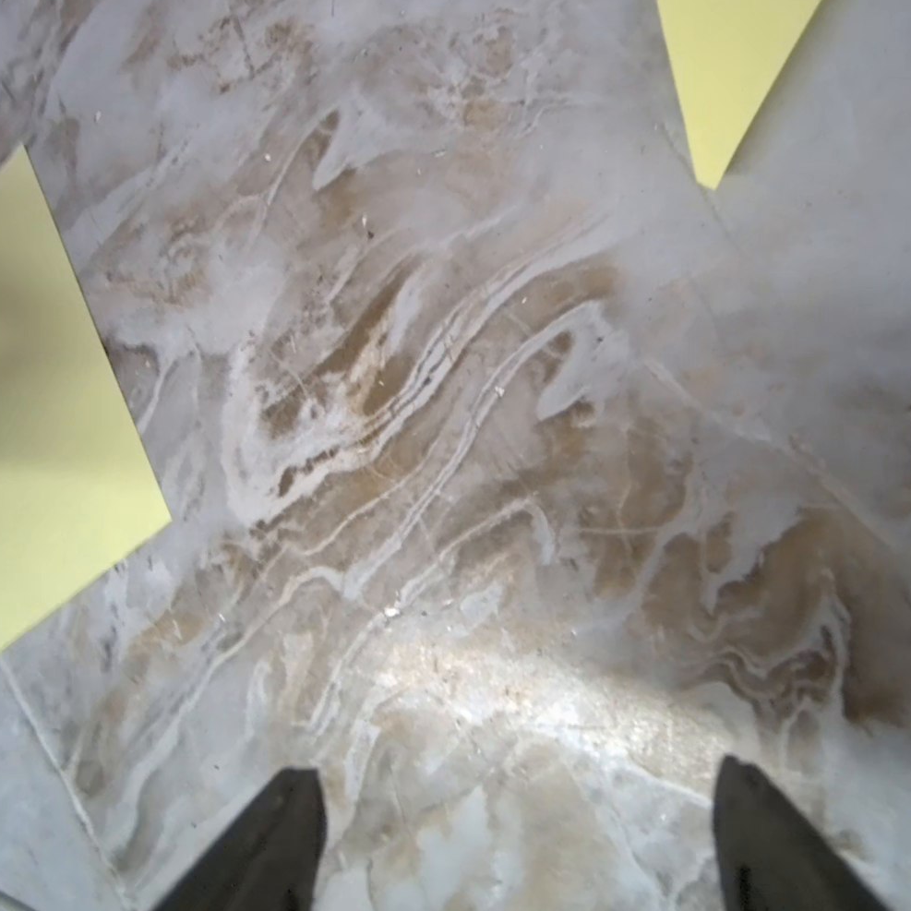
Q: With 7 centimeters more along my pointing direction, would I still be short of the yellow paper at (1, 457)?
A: yes
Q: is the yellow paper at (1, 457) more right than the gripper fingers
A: no
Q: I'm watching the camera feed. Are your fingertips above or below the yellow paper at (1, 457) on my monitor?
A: below
